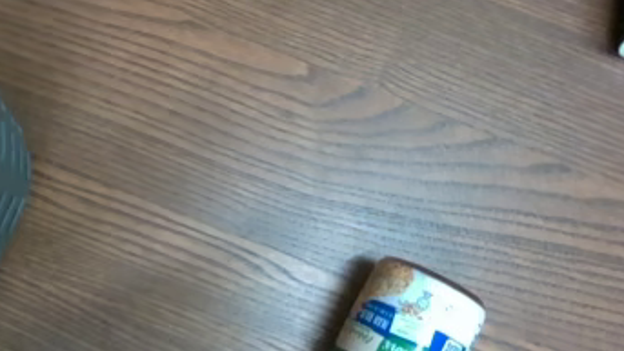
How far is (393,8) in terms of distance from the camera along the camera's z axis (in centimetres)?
41.3

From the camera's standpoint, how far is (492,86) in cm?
41.8

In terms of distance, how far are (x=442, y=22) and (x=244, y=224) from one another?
193 millimetres

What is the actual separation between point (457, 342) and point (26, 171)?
24.7 centimetres

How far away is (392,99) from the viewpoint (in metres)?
0.403

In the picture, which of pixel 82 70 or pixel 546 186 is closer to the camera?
pixel 82 70

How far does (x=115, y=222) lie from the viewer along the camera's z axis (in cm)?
35.7

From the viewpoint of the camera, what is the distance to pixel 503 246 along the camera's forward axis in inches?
15.89

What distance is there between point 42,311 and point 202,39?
0.659ft

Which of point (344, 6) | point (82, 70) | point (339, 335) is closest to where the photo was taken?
point (339, 335)

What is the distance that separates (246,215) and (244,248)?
2.1 cm

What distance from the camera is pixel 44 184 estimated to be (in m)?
0.351

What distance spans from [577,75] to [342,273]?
21.3 centimetres

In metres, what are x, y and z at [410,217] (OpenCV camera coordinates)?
(0.062, 0.027, 0.394)

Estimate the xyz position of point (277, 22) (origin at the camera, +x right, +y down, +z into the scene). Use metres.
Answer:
(-0.024, -0.101, 0.396)

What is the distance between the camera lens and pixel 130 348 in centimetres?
34.8

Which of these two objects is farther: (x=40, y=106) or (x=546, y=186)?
(x=546, y=186)

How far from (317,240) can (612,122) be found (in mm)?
219

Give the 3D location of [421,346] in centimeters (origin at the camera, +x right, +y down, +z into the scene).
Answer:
(5.5, 8.9, 31.5)

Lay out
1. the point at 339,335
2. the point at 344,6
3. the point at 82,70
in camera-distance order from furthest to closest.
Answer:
1. the point at 344,6
2. the point at 82,70
3. the point at 339,335

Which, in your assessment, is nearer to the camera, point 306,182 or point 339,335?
point 339,335

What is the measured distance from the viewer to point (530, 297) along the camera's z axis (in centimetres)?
40.2

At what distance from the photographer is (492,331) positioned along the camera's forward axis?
0.394m
